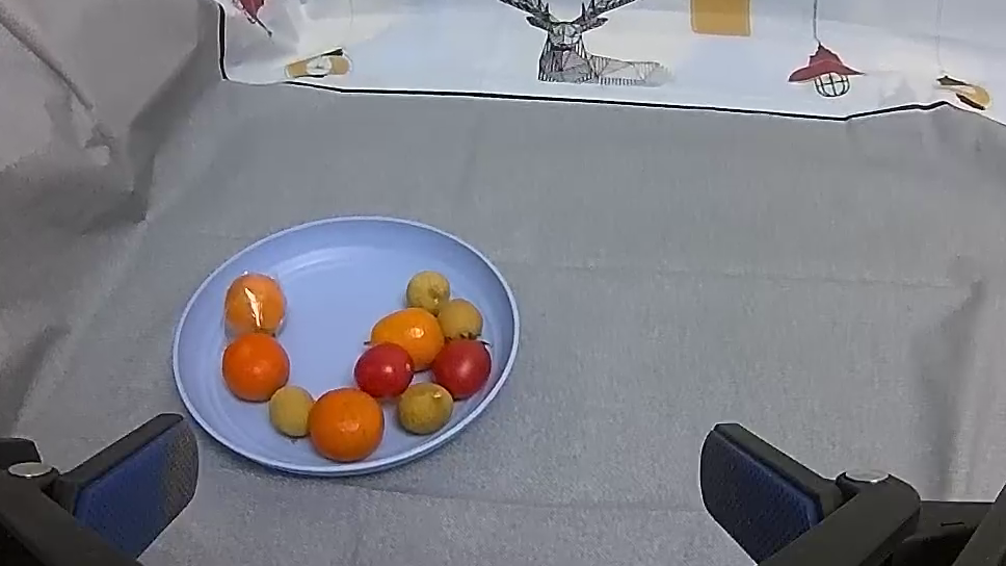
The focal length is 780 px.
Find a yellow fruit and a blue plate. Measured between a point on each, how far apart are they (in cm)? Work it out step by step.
Yellow fruit: pixel (425, 406), depth ≈ 38.9 cm
Blue plate: pixel (344, 269), depth ≈ 49.1 cm
Offset in the image plane ≈ 8.5 cm
Depth offset = 49.1 − 38.9 = 10.2 cm
Distance = √(offset in the image plane² + depth offset²) = √(8.5² + 10.2²) = 13.3 cm
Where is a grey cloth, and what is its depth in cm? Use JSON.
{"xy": [945, 298], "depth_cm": 43.7}
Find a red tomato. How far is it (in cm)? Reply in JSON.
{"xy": [385, 368], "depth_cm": 39.5}
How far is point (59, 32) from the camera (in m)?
0.481
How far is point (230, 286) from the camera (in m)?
0.448
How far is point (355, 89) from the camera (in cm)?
69.2
